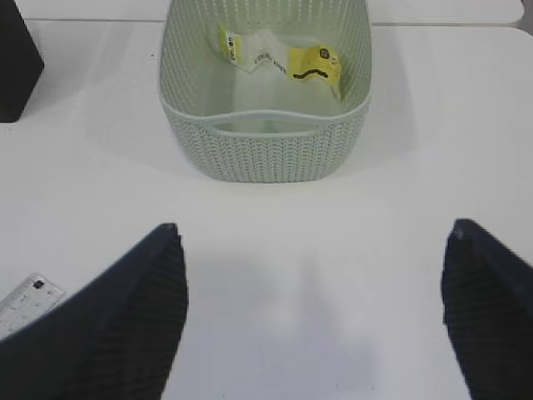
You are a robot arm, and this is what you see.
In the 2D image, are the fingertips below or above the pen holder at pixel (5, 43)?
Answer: below
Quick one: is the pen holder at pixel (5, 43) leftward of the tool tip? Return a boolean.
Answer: true
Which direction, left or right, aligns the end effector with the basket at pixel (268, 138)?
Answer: left
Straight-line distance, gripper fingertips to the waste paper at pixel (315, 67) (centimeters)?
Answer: 36.4 cm
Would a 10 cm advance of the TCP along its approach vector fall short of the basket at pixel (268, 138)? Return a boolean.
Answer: true
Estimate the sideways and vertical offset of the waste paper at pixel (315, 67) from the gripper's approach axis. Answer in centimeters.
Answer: 0.9 cm to the right; 7.3 cm down
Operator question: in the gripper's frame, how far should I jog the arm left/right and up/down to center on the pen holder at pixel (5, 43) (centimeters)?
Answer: 24.0 cm to the left; 3.7 cm down
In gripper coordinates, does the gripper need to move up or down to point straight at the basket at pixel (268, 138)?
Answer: down
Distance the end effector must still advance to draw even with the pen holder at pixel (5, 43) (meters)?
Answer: 0.315 m
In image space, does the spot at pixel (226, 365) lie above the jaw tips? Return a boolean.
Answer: false
